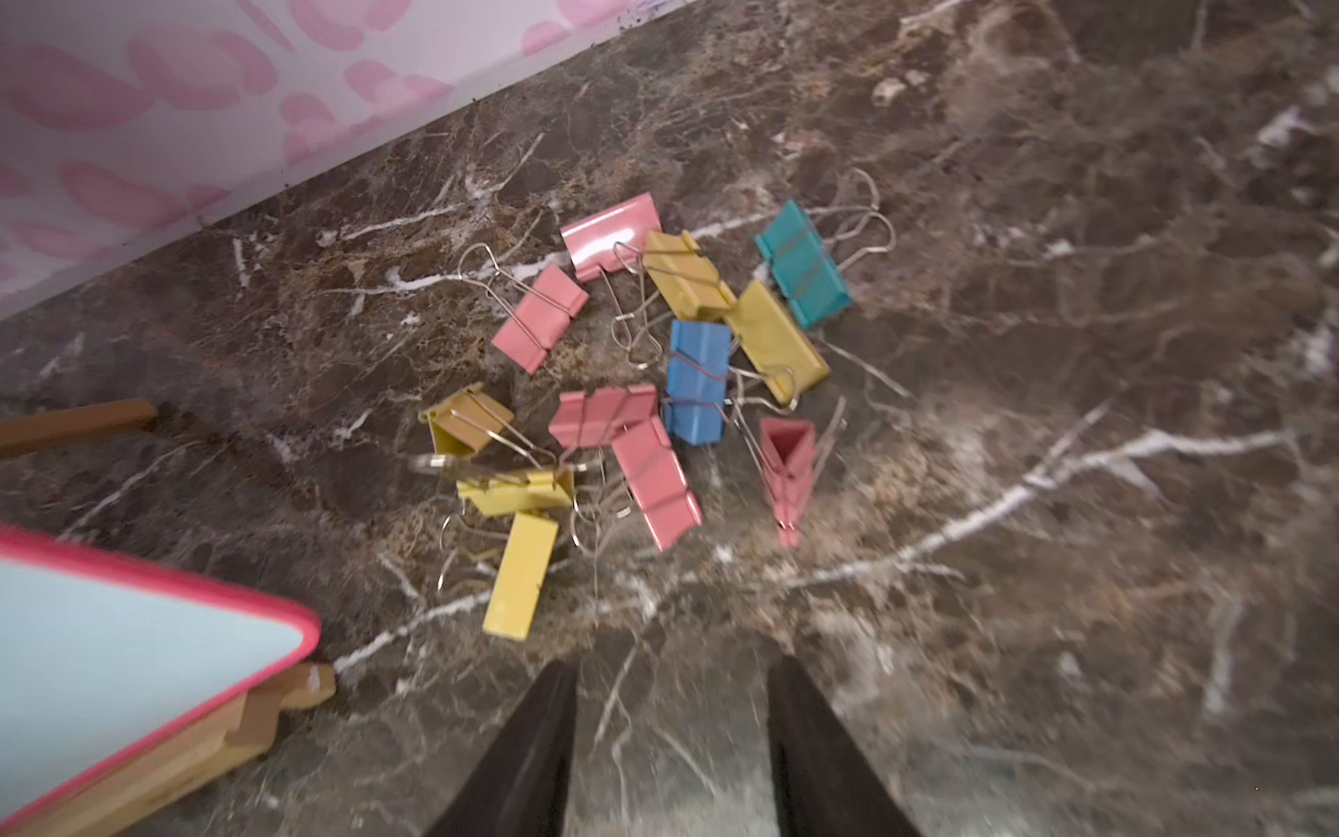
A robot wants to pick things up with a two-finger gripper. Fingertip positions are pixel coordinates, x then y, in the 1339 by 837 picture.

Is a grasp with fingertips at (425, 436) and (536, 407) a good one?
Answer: Yes

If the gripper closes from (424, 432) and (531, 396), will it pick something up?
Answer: Yes

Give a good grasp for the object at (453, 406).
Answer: [[462, 366], [490, 493]]

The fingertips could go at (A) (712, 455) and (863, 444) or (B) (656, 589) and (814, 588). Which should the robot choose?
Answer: A

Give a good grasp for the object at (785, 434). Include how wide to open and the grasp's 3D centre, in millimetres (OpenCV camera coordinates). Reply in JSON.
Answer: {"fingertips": [[745, 488], [838, 487]], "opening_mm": 38, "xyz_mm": [53, 27, 198]}

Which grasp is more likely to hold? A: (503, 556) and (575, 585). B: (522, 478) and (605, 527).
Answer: A

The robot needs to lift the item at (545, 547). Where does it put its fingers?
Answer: [[483, 635], [593, 504]]

